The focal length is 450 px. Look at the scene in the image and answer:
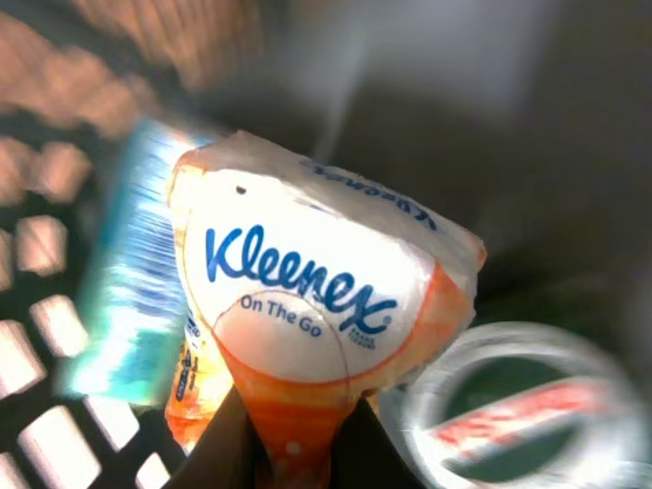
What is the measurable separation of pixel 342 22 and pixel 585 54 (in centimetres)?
7.8

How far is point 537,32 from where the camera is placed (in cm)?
14.8

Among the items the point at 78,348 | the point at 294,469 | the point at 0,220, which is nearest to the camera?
the point at 294,469

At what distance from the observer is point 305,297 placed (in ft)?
0.235

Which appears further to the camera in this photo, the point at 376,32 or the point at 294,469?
the point at 376,32

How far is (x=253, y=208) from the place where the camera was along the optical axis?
0.073 meters

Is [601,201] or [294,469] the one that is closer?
[294,469]

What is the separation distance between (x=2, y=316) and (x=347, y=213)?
0.363 ft

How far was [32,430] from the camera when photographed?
0.118 meters

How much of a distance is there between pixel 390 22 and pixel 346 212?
10.1 cm

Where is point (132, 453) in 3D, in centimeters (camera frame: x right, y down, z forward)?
(-6.8, 7.3, 14.8)

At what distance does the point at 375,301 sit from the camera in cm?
7.2

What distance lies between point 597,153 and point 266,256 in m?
0.131

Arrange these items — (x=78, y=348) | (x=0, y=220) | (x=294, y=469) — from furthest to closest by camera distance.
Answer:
1. (x=78, y=348)
2. (x=0, y=220)
3. (x=294, y=469)

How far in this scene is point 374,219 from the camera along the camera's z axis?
7.6 cm

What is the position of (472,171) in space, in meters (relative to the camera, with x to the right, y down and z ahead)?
(0.049, -0.025, 0.156)

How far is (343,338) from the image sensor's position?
0.072m

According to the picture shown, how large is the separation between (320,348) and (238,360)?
0.046 feet

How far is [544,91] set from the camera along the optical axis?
151 mm

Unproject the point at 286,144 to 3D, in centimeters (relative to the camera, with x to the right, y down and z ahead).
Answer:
(-1.4, -3.5, 15.4)

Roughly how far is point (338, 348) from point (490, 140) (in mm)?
110

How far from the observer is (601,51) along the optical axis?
0.149 metres

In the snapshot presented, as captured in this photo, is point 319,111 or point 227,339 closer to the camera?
point 227,339
